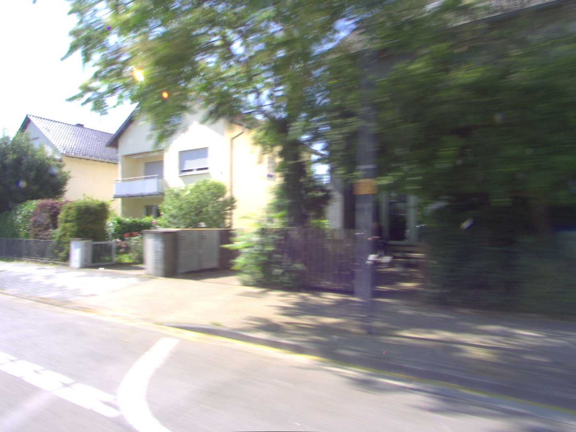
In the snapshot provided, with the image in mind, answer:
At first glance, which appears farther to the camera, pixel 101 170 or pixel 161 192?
pixel 101 170

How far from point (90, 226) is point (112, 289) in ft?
16.9

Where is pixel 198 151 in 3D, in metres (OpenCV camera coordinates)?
(-5.03, -3.48, 19.65)

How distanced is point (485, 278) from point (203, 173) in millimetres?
15810

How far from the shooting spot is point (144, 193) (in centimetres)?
2103

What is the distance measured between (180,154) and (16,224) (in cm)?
865

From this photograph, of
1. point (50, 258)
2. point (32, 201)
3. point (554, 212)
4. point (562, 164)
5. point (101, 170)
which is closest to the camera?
point (562, 164)

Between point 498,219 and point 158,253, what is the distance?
26.6 ft

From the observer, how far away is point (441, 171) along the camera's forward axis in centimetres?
522

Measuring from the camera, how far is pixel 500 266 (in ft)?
19.2

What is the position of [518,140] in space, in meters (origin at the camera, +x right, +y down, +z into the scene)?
(3.01, -0.95, 4.77)

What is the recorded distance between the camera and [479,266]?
19.4ft

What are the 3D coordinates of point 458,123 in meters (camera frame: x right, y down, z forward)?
(2.36, -1.23, 5.05)

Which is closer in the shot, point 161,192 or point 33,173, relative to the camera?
point 33,173

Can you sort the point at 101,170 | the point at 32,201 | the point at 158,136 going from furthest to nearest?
the point at 101,170, the point at 32,201, the point at 158,136

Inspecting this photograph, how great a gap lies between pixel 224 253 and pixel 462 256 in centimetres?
742

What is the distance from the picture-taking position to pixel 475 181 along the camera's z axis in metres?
5.26

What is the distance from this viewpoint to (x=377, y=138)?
6044mm

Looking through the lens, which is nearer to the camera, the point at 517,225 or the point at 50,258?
the point at 517,225

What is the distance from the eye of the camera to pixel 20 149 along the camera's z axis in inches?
685

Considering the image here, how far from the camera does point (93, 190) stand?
1132 inches

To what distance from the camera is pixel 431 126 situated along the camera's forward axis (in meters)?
5.29

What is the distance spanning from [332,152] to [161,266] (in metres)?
5.58
